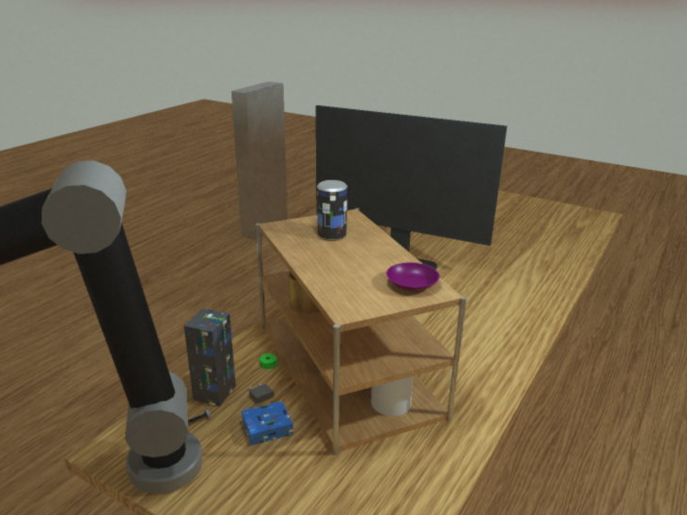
viewer distance to the gear at (x=268, y=360) - 141 cm
the surface at (x=346, y=440) depth from viewpoint - 119 cm
the bowl at (x=413, y=276) camera distance - 120 cm
the monitor at (x=414, y=171) z distance from camera - 172 cm
